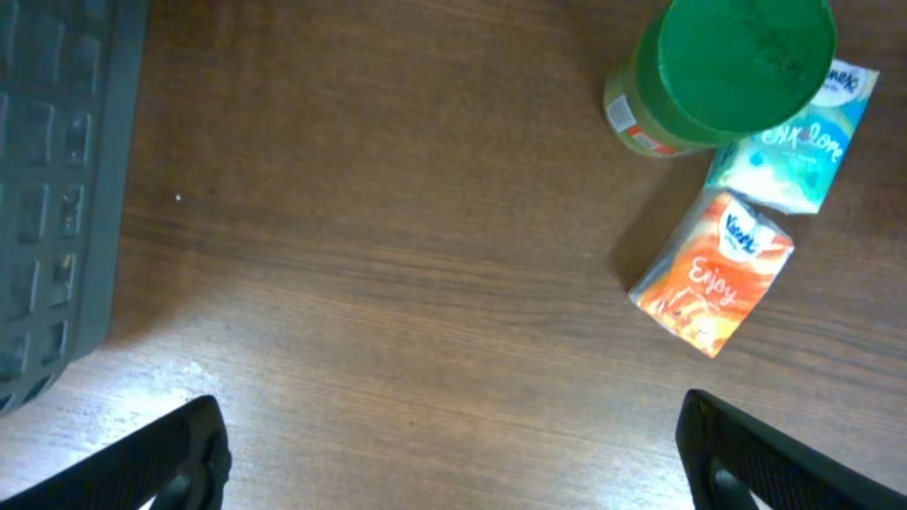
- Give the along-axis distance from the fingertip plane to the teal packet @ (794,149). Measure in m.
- 0.161 metres
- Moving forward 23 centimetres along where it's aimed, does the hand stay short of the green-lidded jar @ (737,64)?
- No
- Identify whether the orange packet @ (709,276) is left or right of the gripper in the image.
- Right
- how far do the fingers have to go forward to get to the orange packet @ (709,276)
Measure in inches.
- 5.6 inches
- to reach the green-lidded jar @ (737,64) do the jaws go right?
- Yes
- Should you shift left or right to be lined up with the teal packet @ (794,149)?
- Right
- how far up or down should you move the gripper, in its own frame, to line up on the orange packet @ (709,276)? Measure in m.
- 0.043 metres down
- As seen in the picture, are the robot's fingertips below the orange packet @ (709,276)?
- Yes
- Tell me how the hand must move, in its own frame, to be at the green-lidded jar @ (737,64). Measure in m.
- 0.110 metres to the right, 0.061 metres up, 0.121 metres forward
